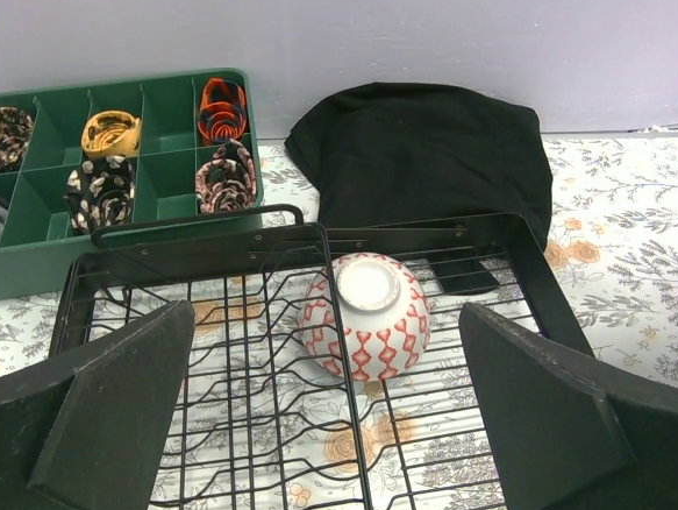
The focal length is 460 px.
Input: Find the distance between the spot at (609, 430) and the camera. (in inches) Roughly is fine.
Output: 3 in.
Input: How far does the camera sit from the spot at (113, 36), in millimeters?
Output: It's roughly 491 mm from the lens.
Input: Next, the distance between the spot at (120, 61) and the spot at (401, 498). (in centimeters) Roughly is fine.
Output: My estimate is 53 cm.
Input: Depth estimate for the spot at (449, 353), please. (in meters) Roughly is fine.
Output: 0.41 m.
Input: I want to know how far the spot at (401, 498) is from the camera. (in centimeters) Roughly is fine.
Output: Roughly 34 cm from the viewpoint.
